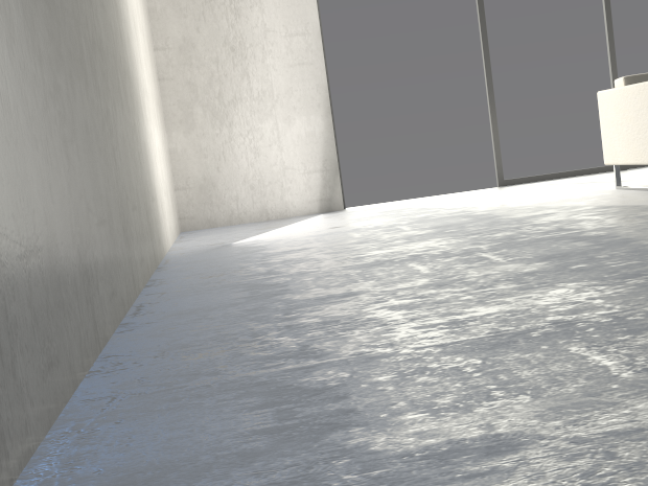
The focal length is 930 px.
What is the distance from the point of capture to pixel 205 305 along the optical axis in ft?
9.70

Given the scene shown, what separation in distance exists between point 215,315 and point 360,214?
3.49 meters

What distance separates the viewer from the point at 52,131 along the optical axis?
2154 millimetres

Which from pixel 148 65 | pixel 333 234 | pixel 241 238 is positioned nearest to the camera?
pixel 333 234

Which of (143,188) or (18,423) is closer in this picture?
(18,423)

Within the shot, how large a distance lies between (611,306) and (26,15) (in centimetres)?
144

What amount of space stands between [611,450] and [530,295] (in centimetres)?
120

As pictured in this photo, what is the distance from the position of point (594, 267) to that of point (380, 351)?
0.99 meters

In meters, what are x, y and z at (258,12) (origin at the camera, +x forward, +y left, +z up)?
(6.71, 0.47, 1.66)

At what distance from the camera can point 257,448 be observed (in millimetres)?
1400

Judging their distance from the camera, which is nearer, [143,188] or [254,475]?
[254,475]

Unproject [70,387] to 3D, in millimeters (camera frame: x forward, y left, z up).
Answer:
(1932, 515, -294)

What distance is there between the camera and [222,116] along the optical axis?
22.1 feet

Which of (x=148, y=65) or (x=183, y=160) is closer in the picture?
(x=148, y=65)

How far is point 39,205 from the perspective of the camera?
1882mm

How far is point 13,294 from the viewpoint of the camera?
156 cm

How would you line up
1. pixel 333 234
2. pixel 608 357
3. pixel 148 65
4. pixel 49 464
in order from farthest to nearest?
pixel 148 65 > pixel 333 234 > pixel 608 357 > pixel 49 464

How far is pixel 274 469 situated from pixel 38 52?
124cm

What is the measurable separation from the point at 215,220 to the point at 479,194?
1.91m

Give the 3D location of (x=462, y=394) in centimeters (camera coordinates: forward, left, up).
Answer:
(153, -23, -25)

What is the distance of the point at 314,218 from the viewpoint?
6342 millimetres

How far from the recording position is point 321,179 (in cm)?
685

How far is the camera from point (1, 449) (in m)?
1.37
